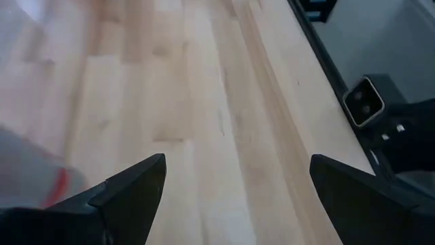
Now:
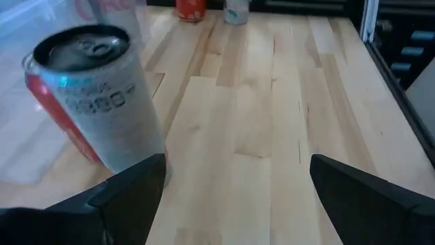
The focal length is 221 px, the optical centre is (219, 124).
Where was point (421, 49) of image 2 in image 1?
out of view
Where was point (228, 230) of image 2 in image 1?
[158, 227]
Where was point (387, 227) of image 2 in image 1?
on the gripper
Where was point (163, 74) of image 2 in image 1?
[52, 63]
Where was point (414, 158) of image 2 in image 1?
[326, 102]
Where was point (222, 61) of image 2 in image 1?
[123, 30]
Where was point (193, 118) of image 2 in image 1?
[100, 111]
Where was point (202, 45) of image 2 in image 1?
[95, 11]
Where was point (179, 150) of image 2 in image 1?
[89, 154]
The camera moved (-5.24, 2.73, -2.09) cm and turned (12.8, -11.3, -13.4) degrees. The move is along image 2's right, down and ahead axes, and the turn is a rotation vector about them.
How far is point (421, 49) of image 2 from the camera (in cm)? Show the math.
Match in image 1: out of view, so can't triangulate
Estimated depth ≈ 53.6 cm
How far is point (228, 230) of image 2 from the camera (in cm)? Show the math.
Match in image 1: (158, 227)
Lens distortion: small
Without the rotation = (158, 227) rotated by (-12.8, 11.3, 13.4) degrees = (168, 273)
Shift in x = 168 - 228 = -60 px
Pixels from centre = 168 - 219 = -51 px
Depth = (focal length * move right - pixels from centre * move ahead) / shift = (221 * (-5.24) - (-51) * (-2.09)) / (-60) = (-1158.04 - 106.59) / (-60) = -1264.63 / (-60) = 21.1 cm
